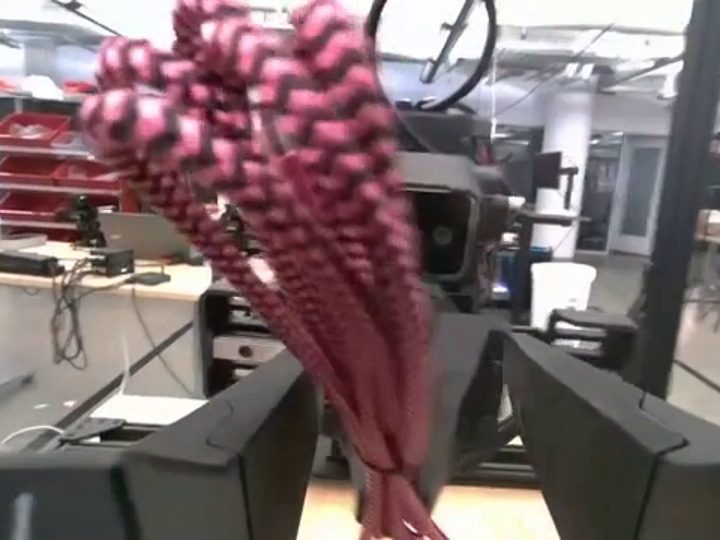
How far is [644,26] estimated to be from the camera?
456.6 centimetres

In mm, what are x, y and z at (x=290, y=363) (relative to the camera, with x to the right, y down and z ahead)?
(-13, 18, 92)

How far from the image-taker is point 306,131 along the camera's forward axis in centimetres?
6.0

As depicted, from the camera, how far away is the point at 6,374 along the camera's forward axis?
2.720 m

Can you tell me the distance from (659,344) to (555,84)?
4629 mm

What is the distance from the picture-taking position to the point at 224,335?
0.219 metres

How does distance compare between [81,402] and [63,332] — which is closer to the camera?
[63,332]

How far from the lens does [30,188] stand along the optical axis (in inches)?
187.14

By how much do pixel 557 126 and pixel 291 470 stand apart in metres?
5.062

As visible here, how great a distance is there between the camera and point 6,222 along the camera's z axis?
15.657 feet

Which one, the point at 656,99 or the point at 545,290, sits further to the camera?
the point at 656,99

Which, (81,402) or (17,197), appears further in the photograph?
(17,197)

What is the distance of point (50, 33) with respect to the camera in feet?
15.884

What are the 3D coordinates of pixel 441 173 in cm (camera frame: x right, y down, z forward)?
(3.5, -4.2, 20.9)

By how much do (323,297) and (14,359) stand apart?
11.583 feet

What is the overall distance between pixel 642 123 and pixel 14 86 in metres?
6.012

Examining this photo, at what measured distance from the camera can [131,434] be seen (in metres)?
0.671
